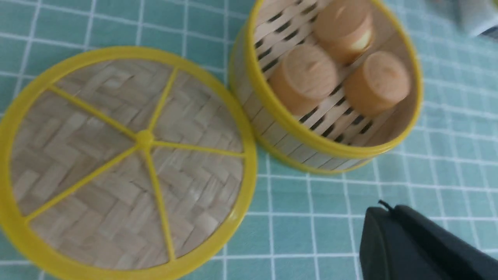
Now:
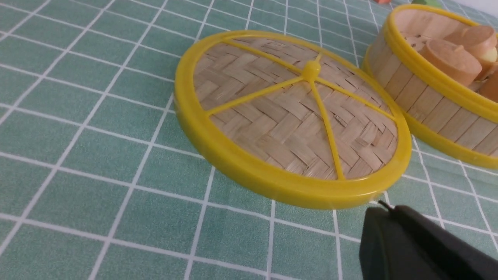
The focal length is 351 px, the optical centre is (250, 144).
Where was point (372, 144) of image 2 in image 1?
[209, 206]
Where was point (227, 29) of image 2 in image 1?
[58, 44]
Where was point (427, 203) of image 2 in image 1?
[264, 240]
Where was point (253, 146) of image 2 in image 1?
[79, 250]
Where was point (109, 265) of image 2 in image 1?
out of view
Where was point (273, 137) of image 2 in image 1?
[101, 233]
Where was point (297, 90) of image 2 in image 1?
[130, 164]
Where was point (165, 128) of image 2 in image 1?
out of view
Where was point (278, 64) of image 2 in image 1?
[110, 126]
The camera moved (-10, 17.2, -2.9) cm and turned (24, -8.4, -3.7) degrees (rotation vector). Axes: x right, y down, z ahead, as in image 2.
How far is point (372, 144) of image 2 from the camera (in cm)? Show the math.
Same point in image 1: (209, 206)
Lens distortion: small
Corrected for the turn = (209, 206) rotated by (-24, 8.4, 3.7) degrees = (249, 378)
Parallax in y = 378 - 144 = 234 px
Pixels from centre = 378 - 144 = 234 px
Depth = (focal length * move down - pixels from centre * move ahead) / parallax = (351 * 17.2 - 234 * (-2.9)) / 234 = (6037.2 - (-678.6)) / 234 = 6715.8 / 234 = 28.7 cm
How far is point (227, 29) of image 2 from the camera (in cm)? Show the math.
Same point in image 1: (58, 44)
Lens distortion: small
Corrected for the turn = (58, 44) rotated by (-24, 8.4, 3.7) degrees = (127, 186)
Parallax in y = 186 - 29 = 157 px
Pixels from centre = 186 - 144 = 42 px
Depth = (focal length * move down - pixels from centre * move ahead) / parallax = (351 * 17.2 - 42 * (-2.9)) / 157 = (6037.2 - (-121.8)) / 157 = 6159 / 157 = 39.2 cm
